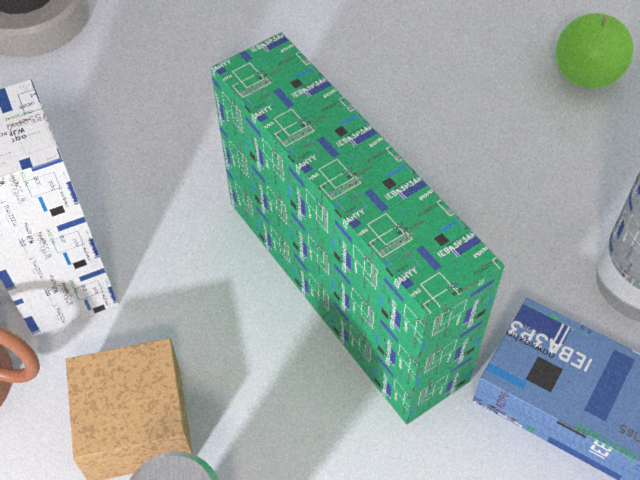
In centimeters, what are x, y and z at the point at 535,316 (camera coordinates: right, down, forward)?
(15.4, 5.5, 65.6)

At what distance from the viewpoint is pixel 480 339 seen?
61.2cm

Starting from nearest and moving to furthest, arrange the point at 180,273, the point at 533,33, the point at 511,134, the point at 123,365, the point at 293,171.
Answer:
1. the point at 293,171
2. the point at 123,365
3. the point at 180,273
4. the point at 511,134
5. the point at 533,33

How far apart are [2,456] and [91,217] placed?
206 mm

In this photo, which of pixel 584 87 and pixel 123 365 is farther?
pixel 584 87

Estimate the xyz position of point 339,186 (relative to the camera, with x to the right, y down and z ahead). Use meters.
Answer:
(0.012, -0.033, 0.569)

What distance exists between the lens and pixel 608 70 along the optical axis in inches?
31.02

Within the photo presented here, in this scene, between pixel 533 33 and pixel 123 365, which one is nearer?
pixel 123 365

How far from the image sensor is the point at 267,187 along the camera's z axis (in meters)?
0.652

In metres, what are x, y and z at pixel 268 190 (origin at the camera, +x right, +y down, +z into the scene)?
(-0.037, -0.035, 0.654)

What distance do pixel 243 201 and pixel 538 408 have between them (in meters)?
0.273

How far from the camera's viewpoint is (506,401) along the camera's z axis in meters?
0.634

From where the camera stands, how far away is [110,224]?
0.751 meters

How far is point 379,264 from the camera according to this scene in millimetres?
541

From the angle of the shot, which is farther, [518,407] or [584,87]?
[584,87]

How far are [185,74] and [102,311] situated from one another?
0.824 feet

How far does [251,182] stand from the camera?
679 millimetres

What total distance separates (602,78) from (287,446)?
1.368 feet

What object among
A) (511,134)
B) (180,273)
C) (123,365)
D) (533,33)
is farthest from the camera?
(533,33)

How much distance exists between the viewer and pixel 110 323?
701 millimetres

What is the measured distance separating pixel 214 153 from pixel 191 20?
0.546 ft

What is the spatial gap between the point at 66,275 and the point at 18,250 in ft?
0.167

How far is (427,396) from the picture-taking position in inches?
24.91
